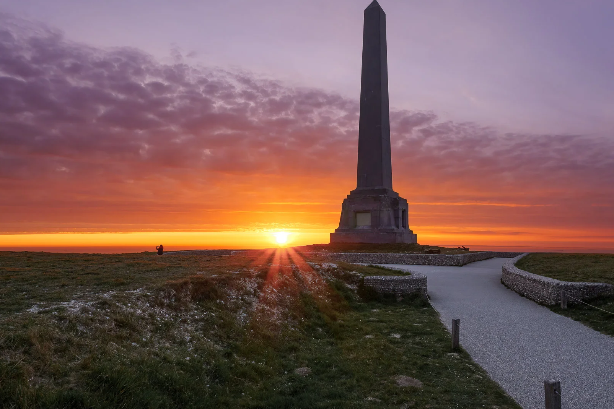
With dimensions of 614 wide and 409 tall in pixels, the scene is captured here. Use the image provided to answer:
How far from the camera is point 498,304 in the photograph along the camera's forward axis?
16.9 m

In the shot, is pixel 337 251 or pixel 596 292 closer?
pixel 596 292

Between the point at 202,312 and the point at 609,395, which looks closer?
the point at 609,395

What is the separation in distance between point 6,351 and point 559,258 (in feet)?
122

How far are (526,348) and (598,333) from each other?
136 inches

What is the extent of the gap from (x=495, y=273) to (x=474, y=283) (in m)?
5.32

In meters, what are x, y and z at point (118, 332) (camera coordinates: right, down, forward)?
(-4.36, 2.99, 9.23)

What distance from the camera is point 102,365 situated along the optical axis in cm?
755

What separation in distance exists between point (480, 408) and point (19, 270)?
1621 centimetres

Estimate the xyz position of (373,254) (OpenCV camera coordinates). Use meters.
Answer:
(5.64, 4.22, 32.44)

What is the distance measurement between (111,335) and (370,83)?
1484 inches

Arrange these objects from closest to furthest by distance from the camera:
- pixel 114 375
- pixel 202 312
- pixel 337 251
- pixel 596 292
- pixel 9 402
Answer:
pixel 9 402 → pixel 114 375 → pixel 202 312 → pixel 596 292 → pixel 337 251

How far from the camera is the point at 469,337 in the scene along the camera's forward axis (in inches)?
487

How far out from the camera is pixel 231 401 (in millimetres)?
8176

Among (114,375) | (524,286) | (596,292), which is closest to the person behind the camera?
(114,375)

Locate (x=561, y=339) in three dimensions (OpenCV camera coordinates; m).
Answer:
(8.06, 4.26, 11.83)

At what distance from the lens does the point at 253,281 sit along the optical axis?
15290mm

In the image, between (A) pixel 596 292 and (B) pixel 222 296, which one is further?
(A) pixel 596 292

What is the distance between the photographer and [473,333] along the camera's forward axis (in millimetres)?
12788

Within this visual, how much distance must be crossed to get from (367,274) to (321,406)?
12793 millimetres

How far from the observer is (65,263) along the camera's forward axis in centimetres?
1855

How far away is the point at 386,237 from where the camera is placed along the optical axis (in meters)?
39.6

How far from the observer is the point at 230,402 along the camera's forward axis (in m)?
8.13
